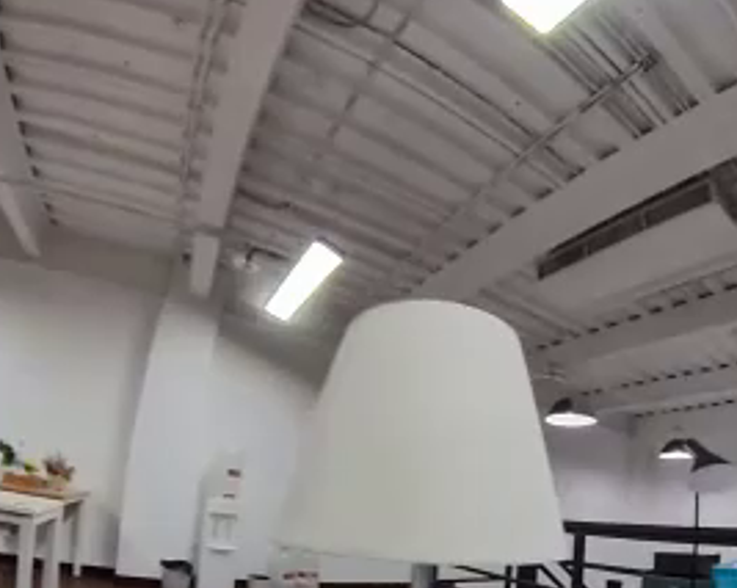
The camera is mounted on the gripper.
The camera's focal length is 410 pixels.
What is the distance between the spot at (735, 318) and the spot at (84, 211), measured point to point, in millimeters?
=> Approximately 5294 mm.
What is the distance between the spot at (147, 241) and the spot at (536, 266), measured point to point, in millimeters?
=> Approximately 3271 mm.
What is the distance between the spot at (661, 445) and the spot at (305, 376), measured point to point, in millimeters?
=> Approximately 4556 mm.
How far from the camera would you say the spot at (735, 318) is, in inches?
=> It's 103.3 in away.
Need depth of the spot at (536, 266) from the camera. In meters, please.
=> 3.157 m or so.
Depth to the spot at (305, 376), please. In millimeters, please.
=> Around 3988 mm.
